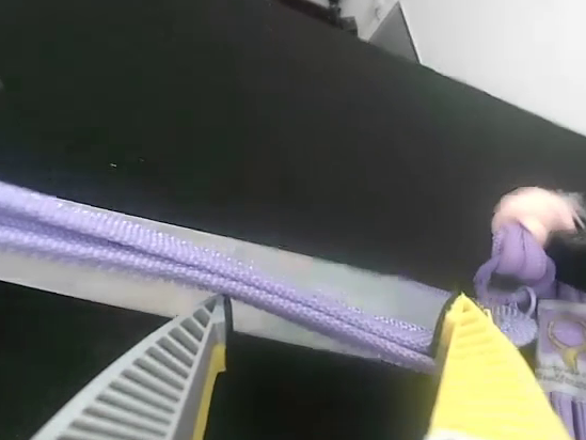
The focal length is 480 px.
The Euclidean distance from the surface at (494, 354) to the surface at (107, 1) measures 15 inches.
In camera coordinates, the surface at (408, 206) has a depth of 15 inches.
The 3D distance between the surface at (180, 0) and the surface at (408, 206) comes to 10 inches.
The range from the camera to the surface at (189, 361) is 4 inches.
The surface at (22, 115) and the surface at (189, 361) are 10 inches apart.
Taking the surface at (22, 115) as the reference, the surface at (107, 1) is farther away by 3 inches.
